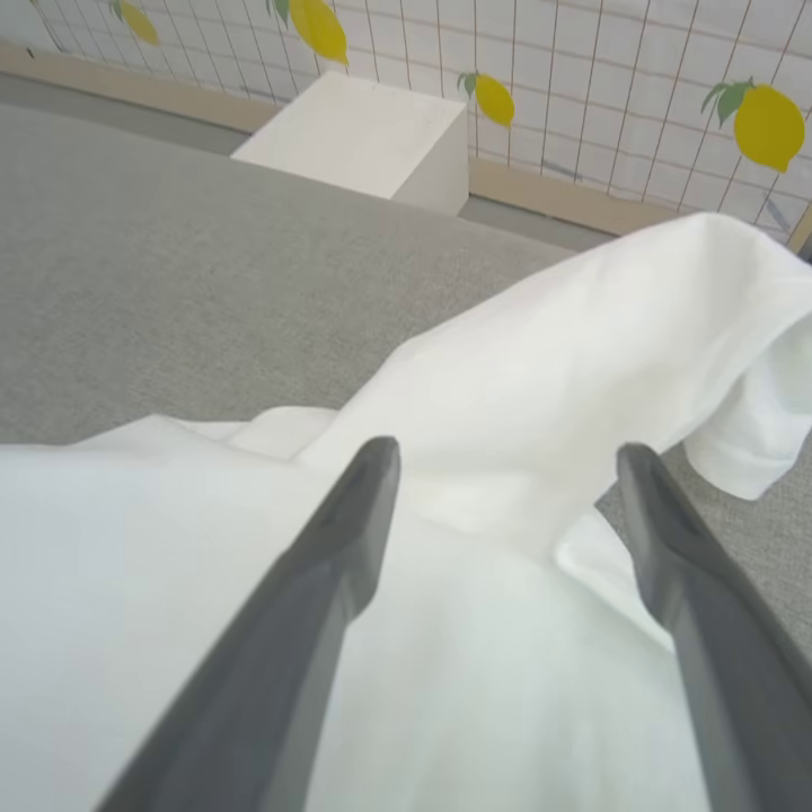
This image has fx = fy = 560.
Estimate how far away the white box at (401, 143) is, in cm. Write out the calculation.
Physical span: about 25.4 cm
Endpoints: (278, 112), (469, 161)
Apparent span = sqrt((469 - 278)^2 + (161 - 112)^2) = 197 px
Depth = focal length * physical span / apparent span = 560 * 25.4 / 197 = 72.2 cm
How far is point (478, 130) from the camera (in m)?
0.754
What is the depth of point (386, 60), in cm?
72.0
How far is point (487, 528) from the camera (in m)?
0.178
